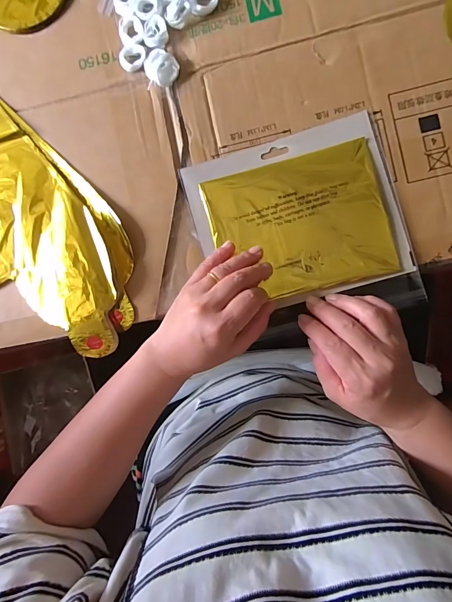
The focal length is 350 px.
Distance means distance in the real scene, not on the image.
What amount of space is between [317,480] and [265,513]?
0.06 metres

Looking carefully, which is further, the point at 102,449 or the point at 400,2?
the point at 400,2

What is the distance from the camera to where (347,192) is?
335 millimetres

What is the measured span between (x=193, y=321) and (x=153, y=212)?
0.448 feet

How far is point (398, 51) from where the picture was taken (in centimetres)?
34.1

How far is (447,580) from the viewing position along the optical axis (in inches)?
7.88

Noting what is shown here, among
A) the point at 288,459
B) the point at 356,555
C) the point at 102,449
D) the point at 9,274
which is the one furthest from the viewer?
the point at 9,274

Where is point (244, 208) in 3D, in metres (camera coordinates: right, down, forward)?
(0.019, -0.093, 0.348)

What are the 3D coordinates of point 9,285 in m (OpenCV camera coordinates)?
(-0.232, -0.017, 0.371)

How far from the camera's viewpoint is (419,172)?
0.34m

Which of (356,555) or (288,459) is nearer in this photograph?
(356,555)

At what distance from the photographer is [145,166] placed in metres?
0.36

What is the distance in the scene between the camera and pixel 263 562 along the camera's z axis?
0.22 m

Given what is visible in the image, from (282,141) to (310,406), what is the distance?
0.29 meters

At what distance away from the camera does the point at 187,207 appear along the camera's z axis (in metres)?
0.36

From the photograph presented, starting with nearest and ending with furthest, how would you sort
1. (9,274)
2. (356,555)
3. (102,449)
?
(356,555) → (102,449) → (9,274)

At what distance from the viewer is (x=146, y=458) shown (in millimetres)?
482

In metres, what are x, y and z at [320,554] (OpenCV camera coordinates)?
(0.061, 0.164, 0.224)

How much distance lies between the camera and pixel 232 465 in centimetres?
31.8

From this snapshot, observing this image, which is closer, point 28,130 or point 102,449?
point 102,449

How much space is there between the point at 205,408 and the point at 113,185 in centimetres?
28.8

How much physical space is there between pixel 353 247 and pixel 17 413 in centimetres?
87.4

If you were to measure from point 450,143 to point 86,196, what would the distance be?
1.203 feet
